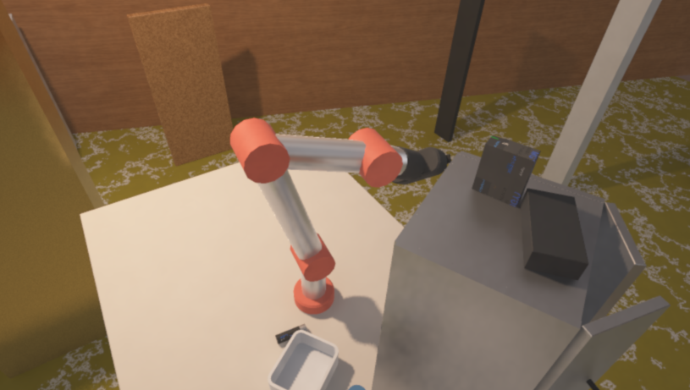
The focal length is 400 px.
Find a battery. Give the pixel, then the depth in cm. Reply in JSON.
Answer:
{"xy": [289, 333], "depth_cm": 89.9}

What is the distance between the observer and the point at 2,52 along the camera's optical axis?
1.012m

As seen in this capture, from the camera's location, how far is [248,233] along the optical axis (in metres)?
1.150

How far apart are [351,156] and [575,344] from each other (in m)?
0.410

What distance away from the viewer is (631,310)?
448mm

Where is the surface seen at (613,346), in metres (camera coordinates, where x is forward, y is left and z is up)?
(0.484, -0.323, -0.182)

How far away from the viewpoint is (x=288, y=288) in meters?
1.013

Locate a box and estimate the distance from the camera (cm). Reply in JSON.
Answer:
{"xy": [505, 169], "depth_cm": 55.0}

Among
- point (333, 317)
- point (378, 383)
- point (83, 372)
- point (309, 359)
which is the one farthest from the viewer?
point (83, 372)

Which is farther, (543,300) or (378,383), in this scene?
(378,383)

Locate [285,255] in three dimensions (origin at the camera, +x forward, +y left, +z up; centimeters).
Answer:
(109.3, 16.1, -16.5)

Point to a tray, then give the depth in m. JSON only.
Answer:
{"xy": [304, 367], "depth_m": 0.860}

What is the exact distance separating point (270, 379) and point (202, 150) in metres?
2.142

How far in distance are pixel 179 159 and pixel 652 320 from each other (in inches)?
102.73

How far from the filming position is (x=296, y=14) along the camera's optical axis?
8.906ft

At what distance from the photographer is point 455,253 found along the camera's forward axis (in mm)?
505

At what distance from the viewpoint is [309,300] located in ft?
3.109

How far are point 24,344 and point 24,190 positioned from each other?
705mm

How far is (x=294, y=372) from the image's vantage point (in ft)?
2.793

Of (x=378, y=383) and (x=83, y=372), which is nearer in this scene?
(x=378, y=383)
